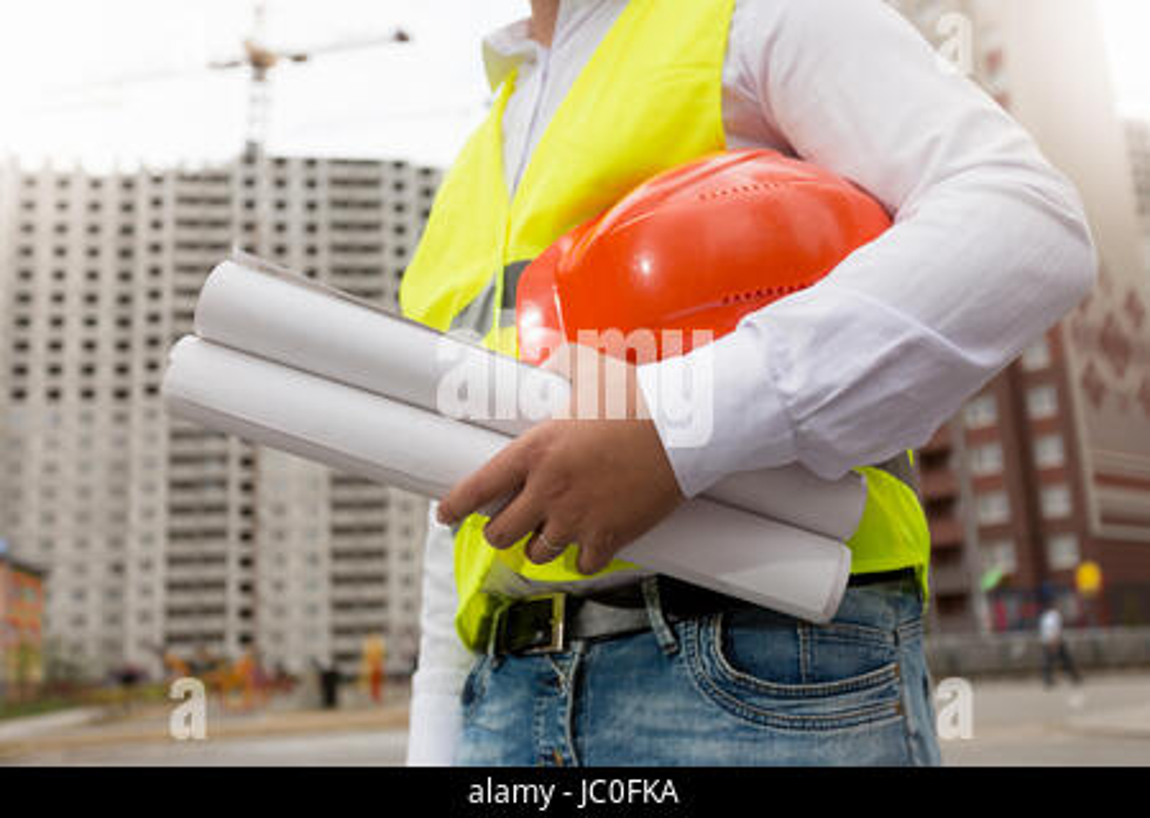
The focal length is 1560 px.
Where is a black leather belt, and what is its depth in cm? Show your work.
Location: (619, 614)
Endpoints: (491, 635), (911, 573)
Size in pixels = √((911 − 491)² + (635 − 573)²) = 425 px
Real size ≈ 33.7 cm
Depth = focal length × real size ÷ size in pixels = 1560 × 33.7 ÷ 425 = 123.7 cm
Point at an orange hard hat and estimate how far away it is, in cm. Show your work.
Location: (693, 254)
Endpoints: (517, 315), (867, 195)
Size in pixels = √((867 − 517)² + (315 − 195)²) = 370 px
Real size ≈ 27.0 cm
Depth = focal length × real size ÷ size in pixels = 1560 × 27.0 ÷ 370 = 113.8 cm
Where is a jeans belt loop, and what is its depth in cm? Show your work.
Location: (660, 617)
Endpoints: (645, 578), (670, 655)
Size in pixels = √((670 − 645)² + (655 − 578)²) = 81 px
Real size ≈ 6.1 cm
Depth = focal length × real size ÷ size in pixels = 1560 × 6.1 ÷ 81 = 117.5 cm
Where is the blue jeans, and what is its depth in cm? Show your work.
Location: (719, 691)
Endpoints: (463, 717), (928, 676)
Size in pixels = √((928 − 463)² + (717 − 676)²) = 467 px
Real size ≈ 34.8 cm
Depth = focal length × real size ÷ size in pixels = 1560 × 34.8 ÷ 467 = 116.2 cm
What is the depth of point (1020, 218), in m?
1.081
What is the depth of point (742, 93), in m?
1.231
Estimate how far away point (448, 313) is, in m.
1.417
